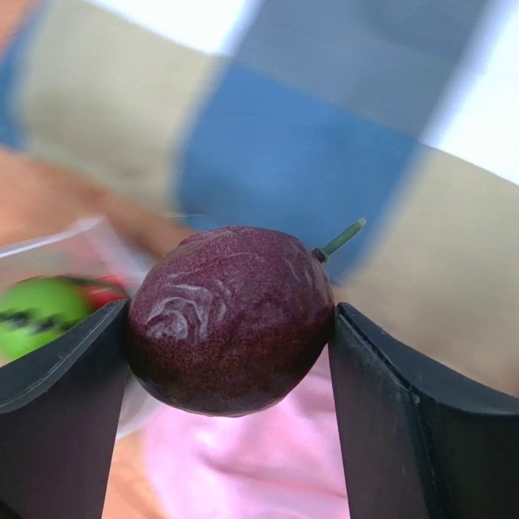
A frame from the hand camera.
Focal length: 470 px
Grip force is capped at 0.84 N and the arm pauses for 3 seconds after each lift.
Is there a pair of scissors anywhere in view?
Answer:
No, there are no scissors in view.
Width across the dark purple round fruit at [231, 318], please. Roughly is fine. Say it as you would aloud.
Answer:
Six centimetres
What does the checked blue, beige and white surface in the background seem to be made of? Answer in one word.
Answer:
Fabric
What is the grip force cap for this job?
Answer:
The grip force is capped at 0.84 N.
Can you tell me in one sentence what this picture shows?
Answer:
A dark purple, slightly wrinkled round fruit with a short green stem is held between two dark gripper fingers, above a blurry background with checked cloth and a clear container.
